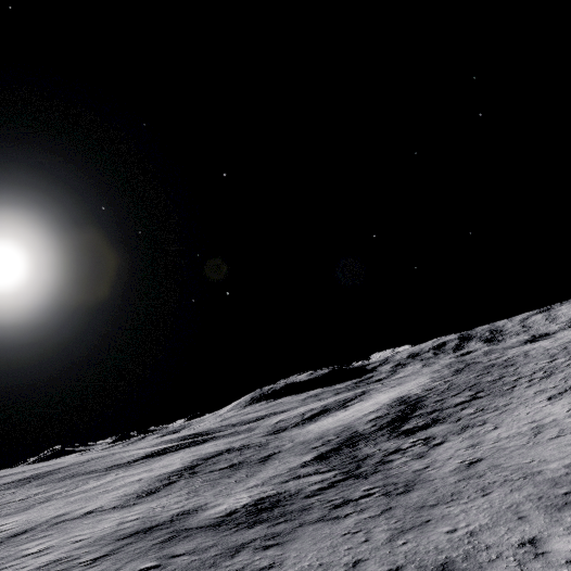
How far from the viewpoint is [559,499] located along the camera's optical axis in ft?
33.6

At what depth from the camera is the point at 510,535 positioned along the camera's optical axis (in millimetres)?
9002

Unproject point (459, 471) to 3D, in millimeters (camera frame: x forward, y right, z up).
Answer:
(14783, 7075, -7648)

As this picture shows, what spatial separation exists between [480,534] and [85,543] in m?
15.8

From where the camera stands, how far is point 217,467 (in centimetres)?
2748

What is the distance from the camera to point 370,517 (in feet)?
39.3

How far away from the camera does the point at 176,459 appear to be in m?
36.4

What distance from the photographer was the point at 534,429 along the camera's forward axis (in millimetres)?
17985

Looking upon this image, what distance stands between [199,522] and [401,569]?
9753 mm

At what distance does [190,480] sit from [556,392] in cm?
2528

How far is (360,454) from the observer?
21.8m

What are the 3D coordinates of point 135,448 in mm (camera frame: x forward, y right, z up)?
(71380, -30933, -33676)

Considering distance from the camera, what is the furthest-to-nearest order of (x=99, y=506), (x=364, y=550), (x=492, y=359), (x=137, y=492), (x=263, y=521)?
(x=492, y=359), (x=137, y=492), (x=99, y=506), (x=263, y=521), (x=364, y=550)

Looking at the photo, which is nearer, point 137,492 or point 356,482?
point 356,482

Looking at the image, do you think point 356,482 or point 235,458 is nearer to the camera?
point 356,482

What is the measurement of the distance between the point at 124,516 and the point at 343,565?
15025 millimetres

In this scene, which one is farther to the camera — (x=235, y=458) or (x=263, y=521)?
(x=235, y=458)

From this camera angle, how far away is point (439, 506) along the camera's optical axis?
38.7 ft

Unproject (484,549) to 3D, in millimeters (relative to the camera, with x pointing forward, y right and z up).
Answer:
(8647, 4681, -6269)

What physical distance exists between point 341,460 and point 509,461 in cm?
965

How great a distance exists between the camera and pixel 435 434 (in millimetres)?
21711

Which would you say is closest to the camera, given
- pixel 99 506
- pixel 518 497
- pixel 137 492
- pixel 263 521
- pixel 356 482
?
pixel 518 497

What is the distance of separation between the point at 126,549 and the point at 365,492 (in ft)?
31.5
